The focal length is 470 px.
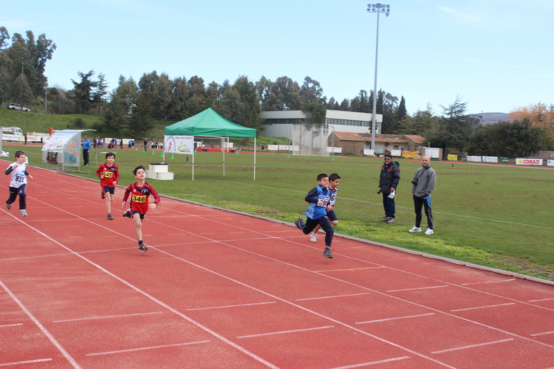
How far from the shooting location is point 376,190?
71.7 feet

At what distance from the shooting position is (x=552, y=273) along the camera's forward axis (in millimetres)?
8469

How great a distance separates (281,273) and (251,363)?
3390 millimetres

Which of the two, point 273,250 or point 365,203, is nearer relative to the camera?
point 273,250

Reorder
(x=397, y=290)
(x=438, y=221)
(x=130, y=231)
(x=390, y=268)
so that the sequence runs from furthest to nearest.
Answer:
(x=438, y=221), (x=130, y=231), (x=390, y=268), (x=397, y=290)

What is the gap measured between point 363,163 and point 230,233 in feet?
132

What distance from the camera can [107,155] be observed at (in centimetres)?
1230

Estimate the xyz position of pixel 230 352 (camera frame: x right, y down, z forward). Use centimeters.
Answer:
(-47, 170, 472)

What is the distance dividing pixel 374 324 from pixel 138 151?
196 feet

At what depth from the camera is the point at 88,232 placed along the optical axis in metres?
10.5

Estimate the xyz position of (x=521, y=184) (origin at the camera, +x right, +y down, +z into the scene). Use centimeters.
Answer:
(1464, 0, 2802)

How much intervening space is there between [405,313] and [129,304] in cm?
359

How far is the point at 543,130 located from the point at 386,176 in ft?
242

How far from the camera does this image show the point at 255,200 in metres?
17.1

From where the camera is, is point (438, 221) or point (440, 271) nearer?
point (440, 271)

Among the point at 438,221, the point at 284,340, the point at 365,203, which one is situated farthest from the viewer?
the point at 365,203

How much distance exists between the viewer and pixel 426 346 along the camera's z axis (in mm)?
5109

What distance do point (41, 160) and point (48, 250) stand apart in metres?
28.9

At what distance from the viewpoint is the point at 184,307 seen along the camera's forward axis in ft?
19.7

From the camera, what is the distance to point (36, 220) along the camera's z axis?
11.6 meters

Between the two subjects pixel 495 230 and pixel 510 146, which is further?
pixel 510 146

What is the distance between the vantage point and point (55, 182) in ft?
67.6

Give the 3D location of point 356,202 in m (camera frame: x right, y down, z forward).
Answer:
(3.00, 0.68, 17.56)
